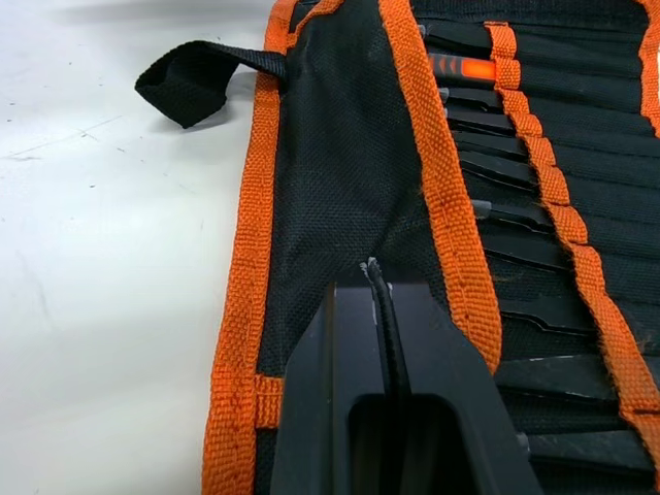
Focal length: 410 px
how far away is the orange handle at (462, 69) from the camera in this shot around 5.9 inches
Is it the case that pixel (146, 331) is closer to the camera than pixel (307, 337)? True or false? false
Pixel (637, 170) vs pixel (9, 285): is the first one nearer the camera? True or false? false
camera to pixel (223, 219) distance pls around 4.6 inches
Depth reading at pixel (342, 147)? around 4.9 inches
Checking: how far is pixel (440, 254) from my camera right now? around 4.0 inches
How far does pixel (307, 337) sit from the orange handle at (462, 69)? around 5.0 inches
